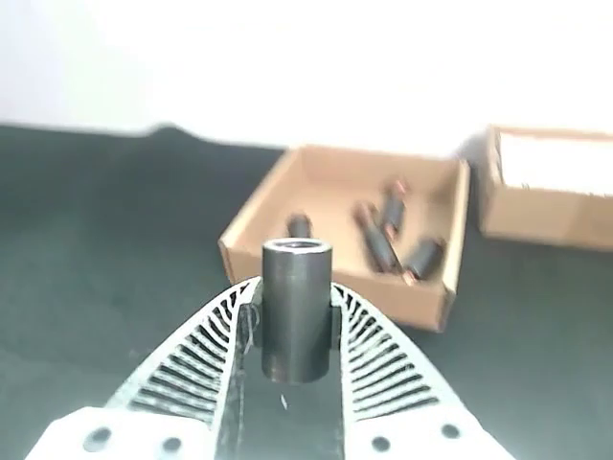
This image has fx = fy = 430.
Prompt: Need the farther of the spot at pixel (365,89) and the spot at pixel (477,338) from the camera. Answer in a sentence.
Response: Of the pair the spot at pixel (365,89) and the spot at pixel (477,338), the one farther out is the spot at pixel (365,89).

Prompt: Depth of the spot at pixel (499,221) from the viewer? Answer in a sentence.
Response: From the viewpoint of this photo, the spot at pixel (499,221) is 33.6 cm away.

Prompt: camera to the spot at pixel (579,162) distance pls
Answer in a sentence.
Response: The photo places the spot at pixel (579,162) at a depth of 36.1 cm.

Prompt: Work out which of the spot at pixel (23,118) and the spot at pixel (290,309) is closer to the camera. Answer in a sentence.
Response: Between the spot at pixel (23,118) and the spot at pixel (290,309), the lens is nearest to the spot at pixel (290,309).

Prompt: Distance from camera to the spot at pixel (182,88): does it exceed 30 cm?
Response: Yep

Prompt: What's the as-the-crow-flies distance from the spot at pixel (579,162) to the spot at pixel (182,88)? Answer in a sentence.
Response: A straight line from the spot at pixel (579,162) to the spot at pixel (182,88) would be 39.6 cm long.

